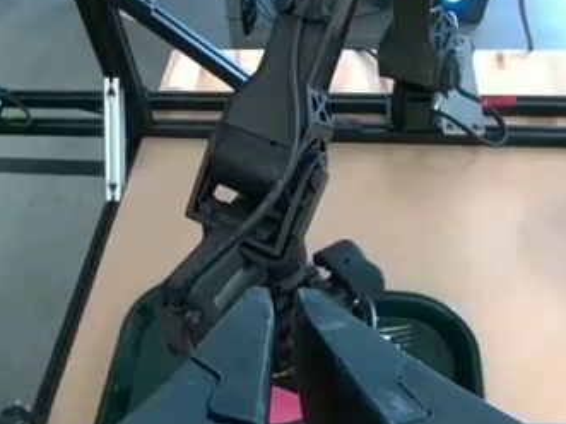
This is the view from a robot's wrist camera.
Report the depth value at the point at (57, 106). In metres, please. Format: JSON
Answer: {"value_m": 0.83}
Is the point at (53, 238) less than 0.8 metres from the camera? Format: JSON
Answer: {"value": false}
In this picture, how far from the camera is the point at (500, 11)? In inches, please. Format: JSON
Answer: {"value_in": 92}
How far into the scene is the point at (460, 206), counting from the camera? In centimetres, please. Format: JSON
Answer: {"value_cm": 69}
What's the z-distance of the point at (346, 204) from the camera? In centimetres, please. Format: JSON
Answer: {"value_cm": 70}
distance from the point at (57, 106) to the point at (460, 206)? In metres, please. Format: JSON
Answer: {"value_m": 0.59}
